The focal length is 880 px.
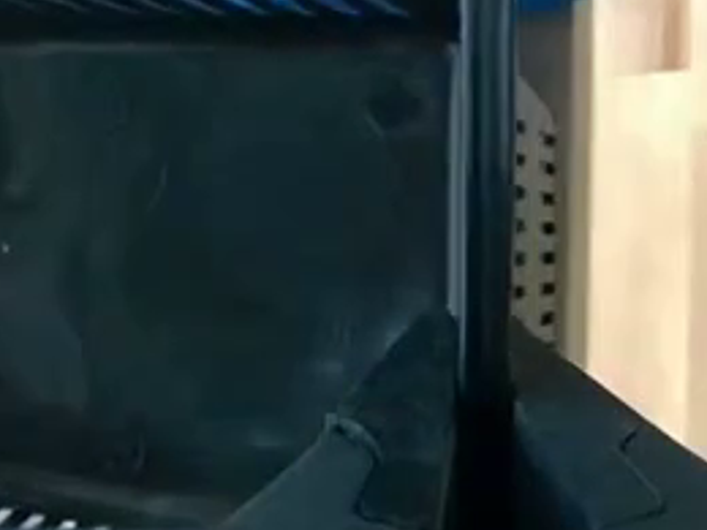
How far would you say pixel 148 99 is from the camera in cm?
16.8

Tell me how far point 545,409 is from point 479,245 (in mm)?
16

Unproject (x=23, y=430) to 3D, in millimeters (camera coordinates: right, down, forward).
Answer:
(-69, 34, 190)

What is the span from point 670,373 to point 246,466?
0.225 m

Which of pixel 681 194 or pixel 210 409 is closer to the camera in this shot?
pixel 210 409

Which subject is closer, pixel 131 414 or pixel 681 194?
pixel 131 414

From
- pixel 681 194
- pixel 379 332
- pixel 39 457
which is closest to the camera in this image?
pixel 379 332

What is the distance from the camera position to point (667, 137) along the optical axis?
1.115ft

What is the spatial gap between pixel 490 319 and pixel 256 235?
87 millimetres

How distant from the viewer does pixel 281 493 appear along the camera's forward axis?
63 millimetres

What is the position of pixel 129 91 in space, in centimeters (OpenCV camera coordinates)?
(-4.3, -3.4, 16.9)

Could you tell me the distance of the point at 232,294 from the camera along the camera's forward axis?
0.167m

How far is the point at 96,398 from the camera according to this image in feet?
0.597

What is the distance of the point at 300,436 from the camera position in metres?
0.166

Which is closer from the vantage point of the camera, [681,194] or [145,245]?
[145,245]

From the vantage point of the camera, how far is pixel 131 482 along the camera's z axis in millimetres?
180

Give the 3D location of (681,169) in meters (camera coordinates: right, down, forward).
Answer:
(0.128, -0.037, 0.337)

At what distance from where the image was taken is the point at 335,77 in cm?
15.3

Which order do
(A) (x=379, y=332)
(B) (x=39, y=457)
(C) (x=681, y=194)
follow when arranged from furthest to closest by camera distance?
(C) (x=681, y=194)
(B) (x=39, y=457)
(A) (x=379, y=332)

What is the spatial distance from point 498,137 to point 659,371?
0.293 metres

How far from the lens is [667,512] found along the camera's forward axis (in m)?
0.061

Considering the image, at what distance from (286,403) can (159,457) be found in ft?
0.102
